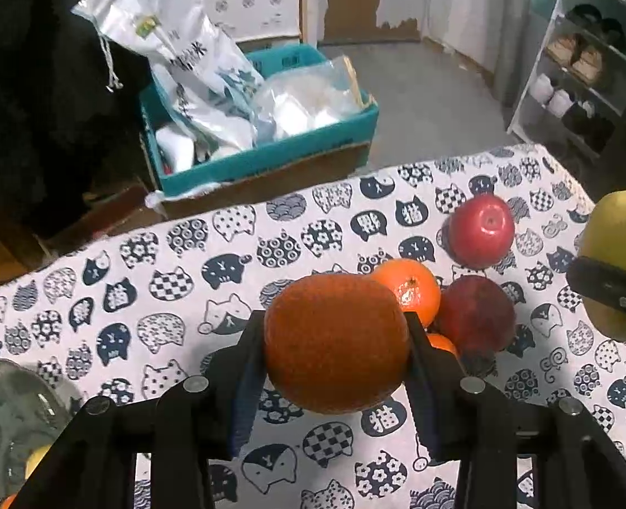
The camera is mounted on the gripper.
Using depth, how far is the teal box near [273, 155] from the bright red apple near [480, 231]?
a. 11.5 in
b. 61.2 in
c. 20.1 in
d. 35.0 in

a

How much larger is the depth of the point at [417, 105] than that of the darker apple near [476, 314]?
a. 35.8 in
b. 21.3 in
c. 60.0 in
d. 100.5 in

a

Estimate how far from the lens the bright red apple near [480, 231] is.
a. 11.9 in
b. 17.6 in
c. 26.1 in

a

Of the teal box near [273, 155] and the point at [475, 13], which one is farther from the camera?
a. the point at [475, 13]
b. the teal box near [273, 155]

a

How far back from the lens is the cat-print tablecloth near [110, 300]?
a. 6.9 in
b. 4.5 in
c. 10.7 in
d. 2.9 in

c

